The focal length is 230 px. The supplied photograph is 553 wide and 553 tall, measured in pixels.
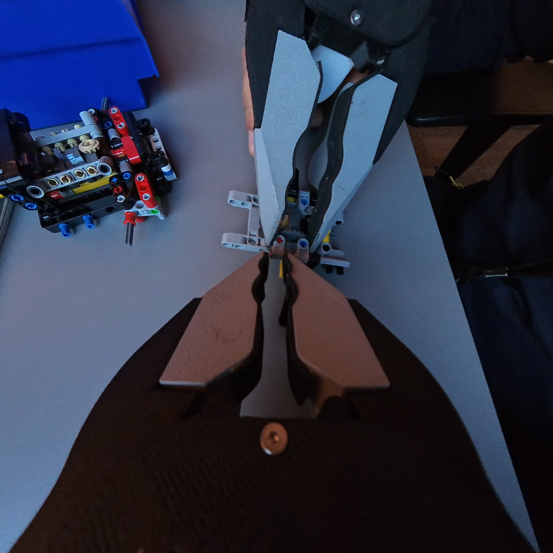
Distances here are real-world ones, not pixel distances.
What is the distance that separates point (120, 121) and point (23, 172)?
0.237 feet

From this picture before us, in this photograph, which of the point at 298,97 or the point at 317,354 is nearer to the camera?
the point at 317,354

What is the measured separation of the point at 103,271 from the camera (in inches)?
6.34

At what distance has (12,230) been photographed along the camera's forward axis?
0.541ft

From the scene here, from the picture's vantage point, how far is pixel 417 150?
113.5 centimetres

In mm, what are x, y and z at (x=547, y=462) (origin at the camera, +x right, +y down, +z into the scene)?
(261, 179, 223)

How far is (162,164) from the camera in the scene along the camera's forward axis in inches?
6.49

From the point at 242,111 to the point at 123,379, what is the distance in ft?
0.771

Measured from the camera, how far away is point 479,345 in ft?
0.742

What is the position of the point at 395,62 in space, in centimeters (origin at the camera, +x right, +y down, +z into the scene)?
(6.2, -11.2, 12.1)

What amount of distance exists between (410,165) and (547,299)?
0.150 metres

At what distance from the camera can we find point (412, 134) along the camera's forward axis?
1.164m

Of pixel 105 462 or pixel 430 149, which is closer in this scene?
pixel 105 462

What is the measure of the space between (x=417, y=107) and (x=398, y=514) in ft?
1.222

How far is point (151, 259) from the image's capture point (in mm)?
166

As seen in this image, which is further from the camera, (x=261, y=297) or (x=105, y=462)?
(x=261, y=297)

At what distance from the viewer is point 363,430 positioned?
51 mm
